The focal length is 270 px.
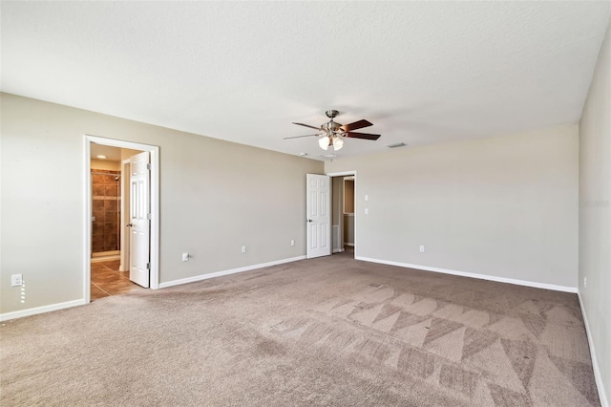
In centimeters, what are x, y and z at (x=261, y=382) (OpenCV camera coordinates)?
(-33, 131, 202)

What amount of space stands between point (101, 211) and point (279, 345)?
696 centimetres

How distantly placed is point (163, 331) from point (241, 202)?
2892mm

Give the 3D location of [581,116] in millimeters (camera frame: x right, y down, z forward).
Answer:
(3615, -1142, 3596)

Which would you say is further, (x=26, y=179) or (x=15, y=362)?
(x=26, y=179)

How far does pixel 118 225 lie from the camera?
736cm

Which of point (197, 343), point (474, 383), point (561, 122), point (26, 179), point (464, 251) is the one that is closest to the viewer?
point (474, 383)

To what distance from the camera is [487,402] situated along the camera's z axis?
181cm

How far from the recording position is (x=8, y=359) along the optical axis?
91.1 inches

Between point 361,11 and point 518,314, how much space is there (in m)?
3.68

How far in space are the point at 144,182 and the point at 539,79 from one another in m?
5.16

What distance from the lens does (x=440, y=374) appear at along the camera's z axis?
2.12 meters

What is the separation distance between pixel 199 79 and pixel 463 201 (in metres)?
4.78

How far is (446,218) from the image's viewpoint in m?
5.30

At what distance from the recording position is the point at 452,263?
206 inches

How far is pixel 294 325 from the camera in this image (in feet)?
9.78

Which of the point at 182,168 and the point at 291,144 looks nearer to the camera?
the point at 182,168

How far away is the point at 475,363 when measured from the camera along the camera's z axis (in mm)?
2262

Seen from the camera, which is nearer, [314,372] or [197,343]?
[314,372]

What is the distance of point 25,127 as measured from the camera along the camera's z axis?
10.4 feet

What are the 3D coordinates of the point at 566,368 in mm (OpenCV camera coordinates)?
(2083, 1314, 2193)

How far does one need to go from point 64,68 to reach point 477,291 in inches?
223

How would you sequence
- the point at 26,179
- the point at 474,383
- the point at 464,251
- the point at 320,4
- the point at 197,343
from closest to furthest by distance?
the point at 320,4, the point at 474,383, the point at 197,343, the point at 26,179, the point at 464,251
